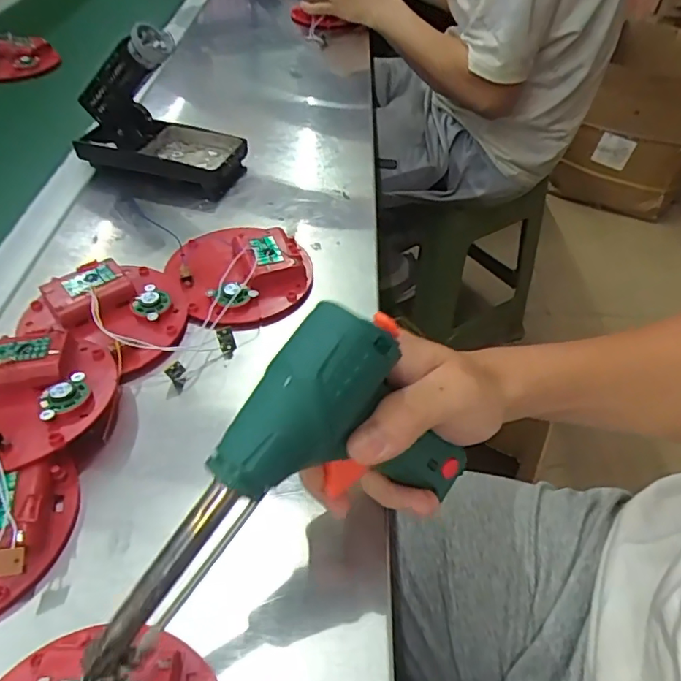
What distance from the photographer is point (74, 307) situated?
0.41 metres

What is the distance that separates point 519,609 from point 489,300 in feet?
3.35

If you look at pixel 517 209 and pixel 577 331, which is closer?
pixel 517 209

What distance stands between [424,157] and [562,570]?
725mm

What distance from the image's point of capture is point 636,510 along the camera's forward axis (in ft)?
1.39

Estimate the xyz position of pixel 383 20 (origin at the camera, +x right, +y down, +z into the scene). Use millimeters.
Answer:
(73, -548, 926)

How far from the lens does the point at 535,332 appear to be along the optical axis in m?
1.53

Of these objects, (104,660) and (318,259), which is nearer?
(104,660)

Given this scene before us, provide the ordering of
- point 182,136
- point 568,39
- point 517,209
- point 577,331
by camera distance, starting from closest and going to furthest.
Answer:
1. point 182,136
2. point 568,39
3. point 517,209
4. point 577,331

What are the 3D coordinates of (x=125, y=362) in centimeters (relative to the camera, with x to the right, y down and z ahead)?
(-15.3, 1.6, 38.5)

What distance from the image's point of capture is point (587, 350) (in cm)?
32.7

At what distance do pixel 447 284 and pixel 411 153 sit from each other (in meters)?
0.36

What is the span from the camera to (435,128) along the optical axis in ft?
3.17

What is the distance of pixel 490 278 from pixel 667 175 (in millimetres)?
891

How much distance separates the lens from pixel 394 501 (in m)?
0.28

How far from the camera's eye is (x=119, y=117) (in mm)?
579

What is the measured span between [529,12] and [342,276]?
536 millimetres

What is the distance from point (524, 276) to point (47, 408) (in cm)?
122.0

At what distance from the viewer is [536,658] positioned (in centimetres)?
39.9

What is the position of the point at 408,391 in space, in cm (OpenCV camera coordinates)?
(3.1, 2.3, 24.3)

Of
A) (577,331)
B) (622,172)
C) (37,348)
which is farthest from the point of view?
(622,172)

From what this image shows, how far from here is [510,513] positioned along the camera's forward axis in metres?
0.46
